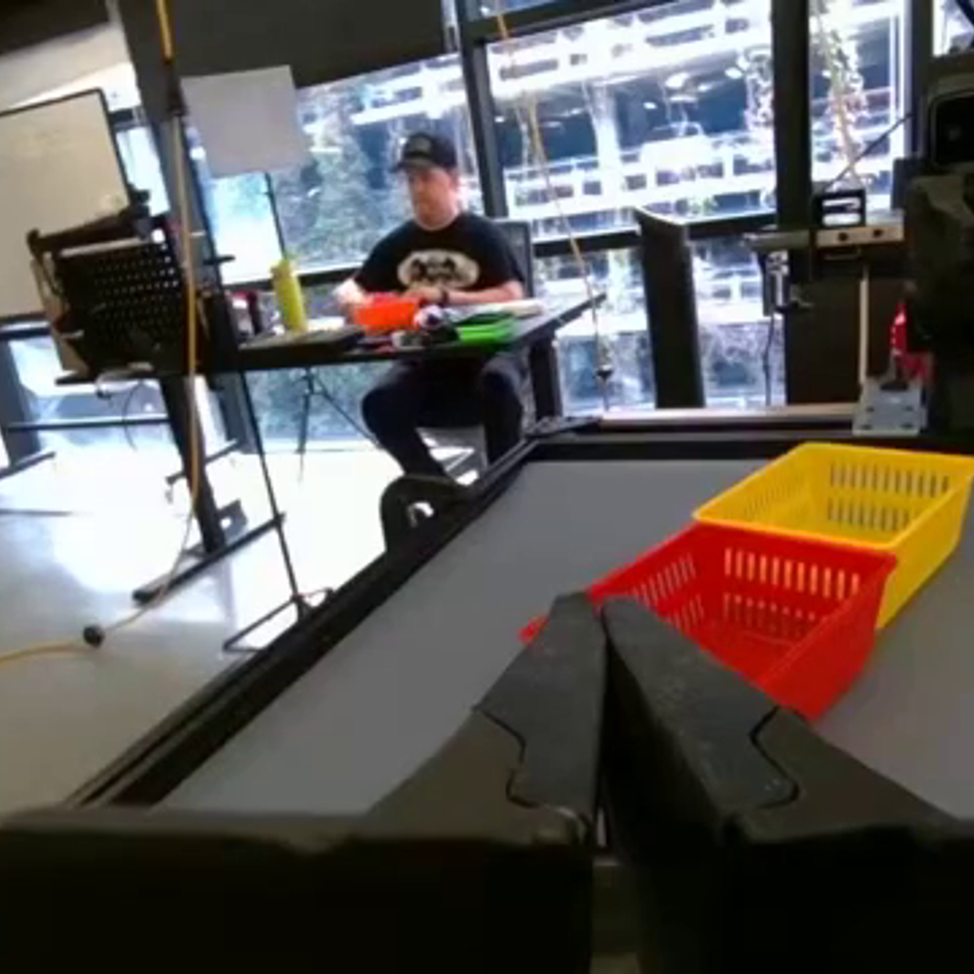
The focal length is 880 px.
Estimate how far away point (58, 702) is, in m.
2.248
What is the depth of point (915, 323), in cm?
67.2
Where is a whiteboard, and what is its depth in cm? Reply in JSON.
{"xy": [25, 171], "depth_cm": 290.6}
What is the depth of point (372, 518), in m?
3.151
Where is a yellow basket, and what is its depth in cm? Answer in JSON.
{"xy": [853, 496], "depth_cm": 57.3}
